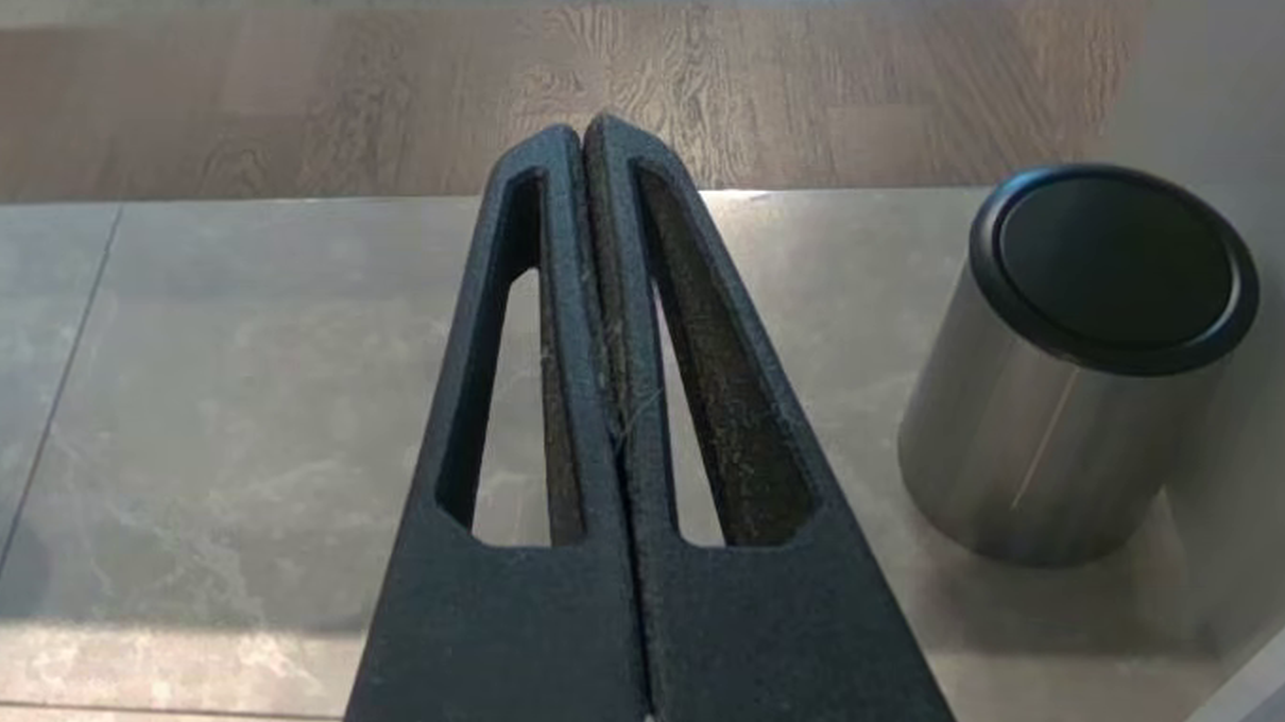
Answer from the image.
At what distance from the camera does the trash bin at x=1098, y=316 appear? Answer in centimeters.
It's roughly 87 centimeters from the lens.
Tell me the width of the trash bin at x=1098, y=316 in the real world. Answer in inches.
Maybe 8 inches.
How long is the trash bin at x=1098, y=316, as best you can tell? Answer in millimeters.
Approximately 345 millimeters.
